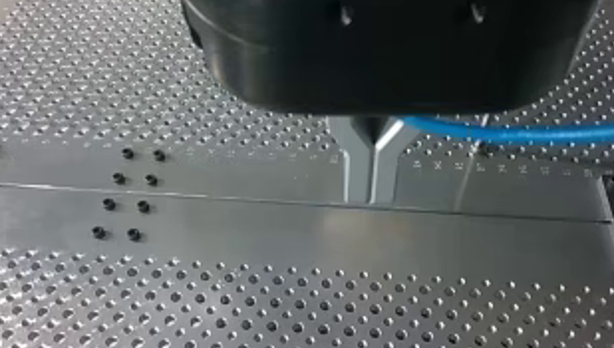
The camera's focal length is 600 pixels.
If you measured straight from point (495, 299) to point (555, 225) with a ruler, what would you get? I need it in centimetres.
around 9.8cm
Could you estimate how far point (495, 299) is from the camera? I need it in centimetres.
around 48.4cm
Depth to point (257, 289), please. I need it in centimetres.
around 49.1cm
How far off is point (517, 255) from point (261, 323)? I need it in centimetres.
around 22.3cm
